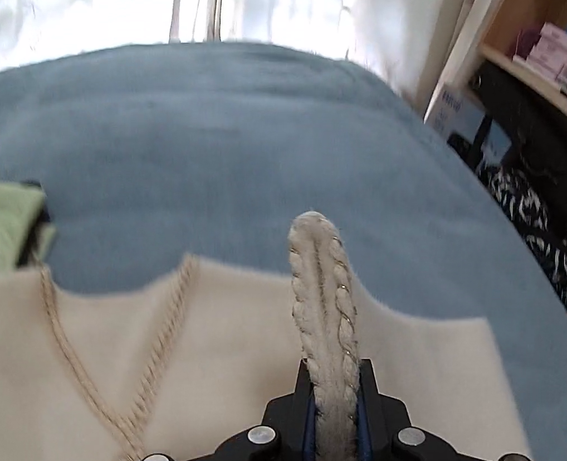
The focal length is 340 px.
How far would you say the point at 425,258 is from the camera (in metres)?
0.46

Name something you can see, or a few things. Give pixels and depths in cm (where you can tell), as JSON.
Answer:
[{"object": "blue bed", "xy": [220, 140], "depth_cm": 55.4}, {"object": "cream sweater", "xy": [25, 379]}]

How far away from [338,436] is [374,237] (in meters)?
0.39

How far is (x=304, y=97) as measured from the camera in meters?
0.74

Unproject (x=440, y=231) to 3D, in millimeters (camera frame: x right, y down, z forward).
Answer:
(251, -4, 512)

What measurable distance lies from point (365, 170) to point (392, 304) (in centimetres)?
27.1

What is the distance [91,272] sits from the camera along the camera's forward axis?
0.34 m

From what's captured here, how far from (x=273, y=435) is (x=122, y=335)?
27.6cm

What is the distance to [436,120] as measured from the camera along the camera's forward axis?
1.21 m

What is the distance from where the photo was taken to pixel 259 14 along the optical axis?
96.5 cm

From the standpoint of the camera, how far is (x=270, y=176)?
0.51m

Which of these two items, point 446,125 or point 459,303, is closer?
point 459,303

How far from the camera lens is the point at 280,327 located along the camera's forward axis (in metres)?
0.33

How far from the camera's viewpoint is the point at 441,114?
3.871 ft

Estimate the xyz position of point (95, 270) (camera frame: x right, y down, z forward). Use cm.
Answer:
(-21.4, 3.6, 34.5)

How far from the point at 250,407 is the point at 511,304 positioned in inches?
16.19

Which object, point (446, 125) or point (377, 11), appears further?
point (446, 125)

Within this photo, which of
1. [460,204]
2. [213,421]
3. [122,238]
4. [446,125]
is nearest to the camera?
[213,421]
